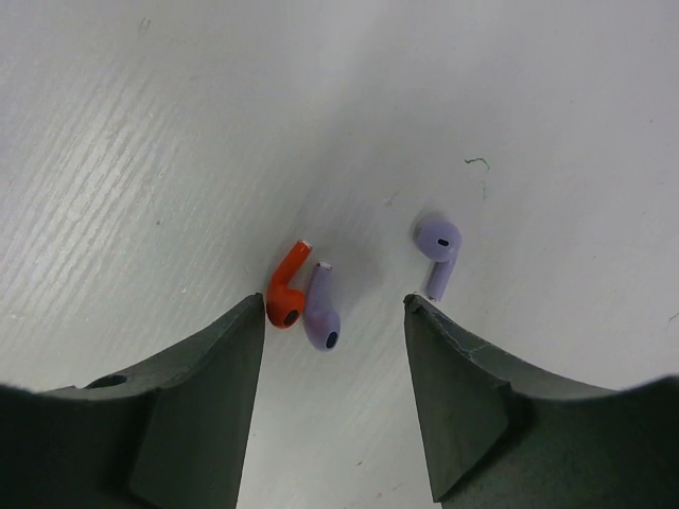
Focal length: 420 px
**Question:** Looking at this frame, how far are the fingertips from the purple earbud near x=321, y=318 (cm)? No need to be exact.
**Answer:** 1 centimetre.

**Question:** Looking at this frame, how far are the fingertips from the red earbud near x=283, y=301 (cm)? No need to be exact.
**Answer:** 2 centimetres.

